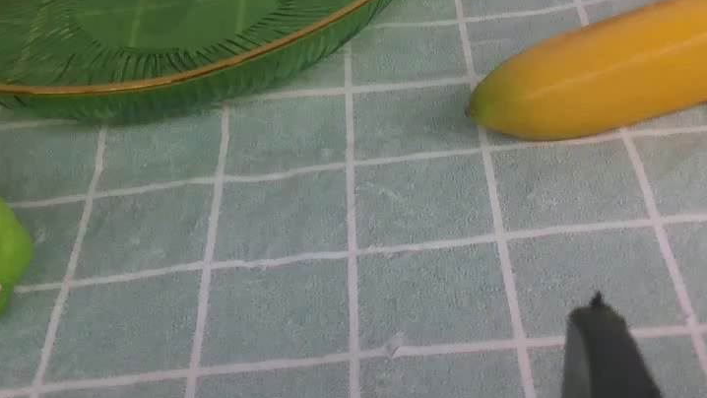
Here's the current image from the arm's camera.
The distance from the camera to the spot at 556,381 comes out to 247 mm.
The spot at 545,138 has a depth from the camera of 305 mm.
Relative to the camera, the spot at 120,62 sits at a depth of 378 mm.
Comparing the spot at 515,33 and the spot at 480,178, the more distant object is the spot at 515,33.
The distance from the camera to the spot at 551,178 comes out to 299 mm.
